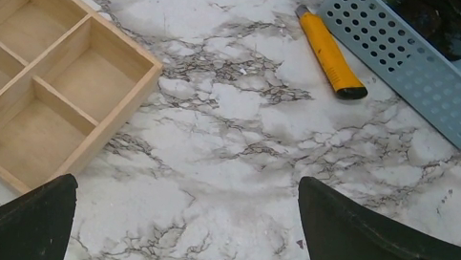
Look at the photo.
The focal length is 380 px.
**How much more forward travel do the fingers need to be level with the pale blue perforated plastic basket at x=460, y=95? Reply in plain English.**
That'd be 0.229 meters.

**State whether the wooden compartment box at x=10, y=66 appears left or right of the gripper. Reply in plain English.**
Left.

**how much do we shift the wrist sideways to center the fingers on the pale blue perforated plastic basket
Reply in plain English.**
Roughly 0.303 meters to the right for the pale blue perforated plastic basket.

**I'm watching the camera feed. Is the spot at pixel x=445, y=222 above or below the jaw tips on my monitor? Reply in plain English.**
In the shot, the spot at pixel x=445, y=222 is below the jaw tips.

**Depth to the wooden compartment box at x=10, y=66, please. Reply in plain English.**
Approximately 0.320 meters.

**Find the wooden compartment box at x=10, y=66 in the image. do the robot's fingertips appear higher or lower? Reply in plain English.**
In the image, the robot's fingertips appear lower than the wooden compartment box at x=10, y=66.

